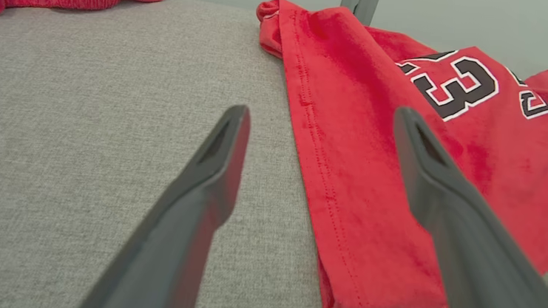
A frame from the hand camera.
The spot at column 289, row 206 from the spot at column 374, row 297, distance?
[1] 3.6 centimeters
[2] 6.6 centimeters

2

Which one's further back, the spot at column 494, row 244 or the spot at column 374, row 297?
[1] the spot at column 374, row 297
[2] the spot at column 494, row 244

1

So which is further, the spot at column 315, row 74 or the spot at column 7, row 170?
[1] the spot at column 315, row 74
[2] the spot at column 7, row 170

1

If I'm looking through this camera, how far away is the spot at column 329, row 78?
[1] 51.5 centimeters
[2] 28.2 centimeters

2

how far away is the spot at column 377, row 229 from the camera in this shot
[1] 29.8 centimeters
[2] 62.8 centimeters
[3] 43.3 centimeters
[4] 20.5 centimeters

4

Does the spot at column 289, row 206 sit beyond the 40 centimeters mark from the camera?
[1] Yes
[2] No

2

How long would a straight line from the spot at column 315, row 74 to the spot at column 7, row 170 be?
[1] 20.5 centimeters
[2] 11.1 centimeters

1

